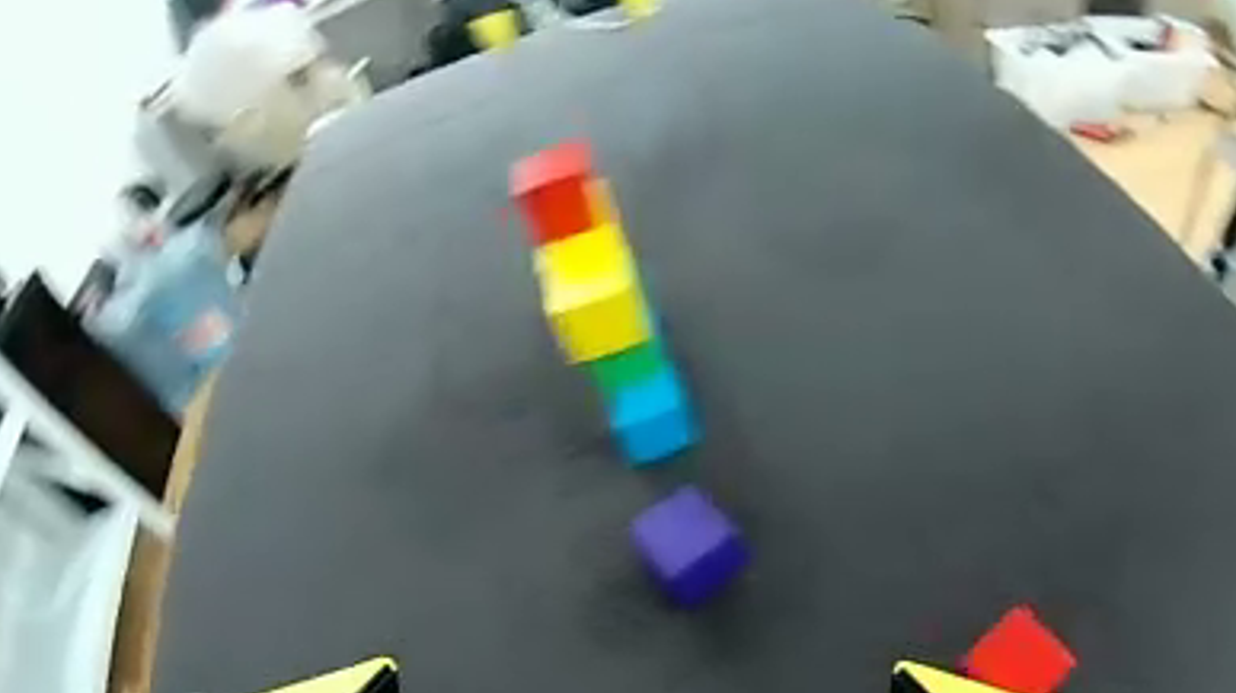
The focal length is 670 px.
width of the purple cube at (x=685, y=547):
4 cm
depth to the purple cube at (x=685, y=547):
25 cm
distance from camera to the red cube at (x=1020, y=649):
19 cm
